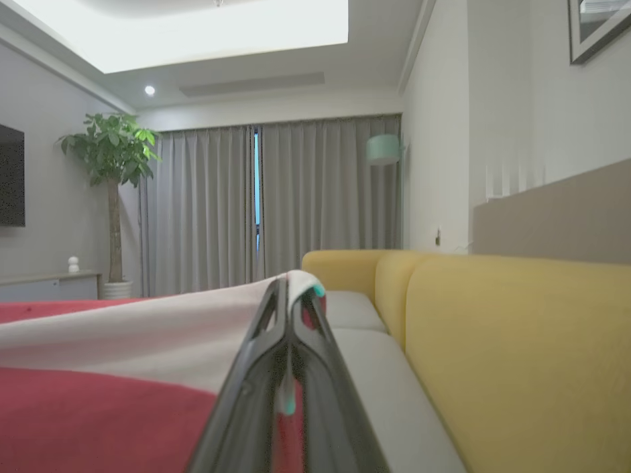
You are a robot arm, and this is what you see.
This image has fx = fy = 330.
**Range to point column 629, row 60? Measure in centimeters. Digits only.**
102.6

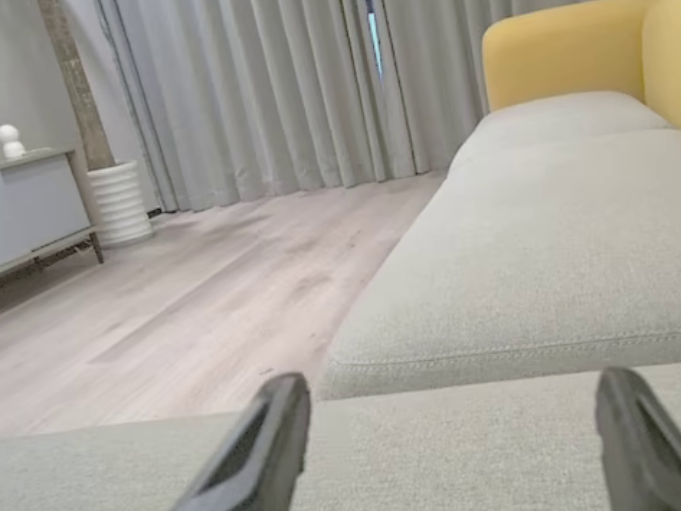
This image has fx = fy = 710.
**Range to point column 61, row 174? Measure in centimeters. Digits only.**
308.1

